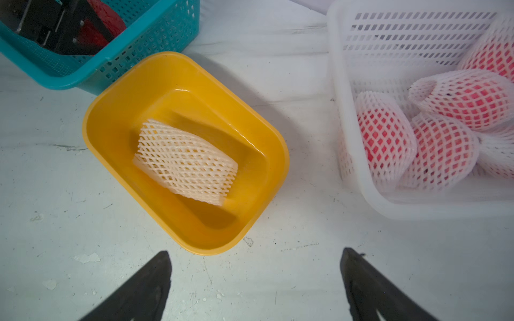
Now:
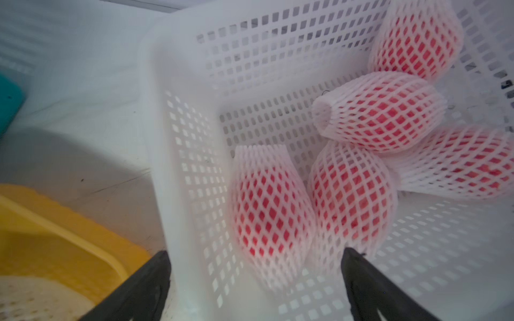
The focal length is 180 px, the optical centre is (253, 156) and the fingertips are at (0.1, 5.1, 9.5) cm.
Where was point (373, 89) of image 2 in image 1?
[470, 76]
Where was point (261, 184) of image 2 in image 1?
[377, 116]
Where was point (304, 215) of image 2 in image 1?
[408, 141]
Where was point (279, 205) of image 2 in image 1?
[389, 130]
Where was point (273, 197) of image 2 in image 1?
[386, 124]
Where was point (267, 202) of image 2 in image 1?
[381, 127]
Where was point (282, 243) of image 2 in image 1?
[389, 153]
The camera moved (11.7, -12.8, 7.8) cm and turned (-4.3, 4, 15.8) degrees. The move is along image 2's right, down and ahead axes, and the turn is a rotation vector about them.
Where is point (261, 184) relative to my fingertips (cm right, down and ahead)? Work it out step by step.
In image 1: (377, 116)
Lens distortion: small
With the camera's turn undone = (377, 116) rotated by (4.3, -4, -15.8) degrees = (345, 73)
Shift in y = 73 - 184 = -111 px
Pixels from centre = 73 - 156 = -83 px
Depth = (focal length * move down - pixels from centre * move ahead) / shift = (180 * (-12.8) - (-83) * 7.8) / (-111) = (-2304 - (-647.4)) / (-111) = -1656.6 / (-111) = 14.9 cm
Right of the camera = (x - centre x) * depth / focal length = (261 - 253) * 14.9 / 180 = 0.7 cm
Down from the camera = (y - centre y) * depth / focal length = (184 - 156) * 14.9 / 180 = 2.3 cm
From the fingertips = (right, down, depth) - fingertips = (0.7, 2.3, 14.9) - (0.1, 5.1, 9.5) = (0.6, -2.8, 5.4) cm
Between the fingers? no
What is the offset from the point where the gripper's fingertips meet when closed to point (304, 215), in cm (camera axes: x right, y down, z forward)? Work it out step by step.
In image 1: (408, 141)
Lens distortion: small
With the camera's turn undone = (408, 141) rotated by (4.3, -4, -15.8) degrees = (379, 90)
Shift in y = 90 - 215 = -125 px
Pixels from centre = 90 - 156 = -66 px
Depth = (focal length * move down - pixels from centre * move ahead) / shift = (180 * (-12.8) - (-66) * 7.8) / (-125) = (-2304 - (-514.8)) / (-125) = -1789.2 / (-125) = 14.3 cm
Right of the camera ≈ 4.0 cm
Down from the camera ≈ 4.3 cm
From the fingertips = (right, down, depth) - fingertips = (4.0, 4.3, 14.3) - (0.1, 5.1, 9.5) = (3.9, -0.8, 4.8) cm
Between the fingers? no
